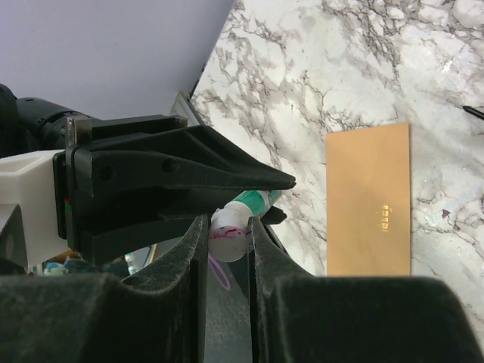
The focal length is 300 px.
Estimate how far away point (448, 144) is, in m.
0.305
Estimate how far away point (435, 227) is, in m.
0.315
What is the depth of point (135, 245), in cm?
16.8
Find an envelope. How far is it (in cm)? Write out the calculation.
Position in the image: (367, 159)
Edge pixels: (327, 199), (410, 199)
Apparent size = 410 - 327 = 83 px
Actual size: about 10.6 cm
Distance from the camera = focal length * actual size / apparent size = 300 * 10.6 / 83 = 38.3 cm
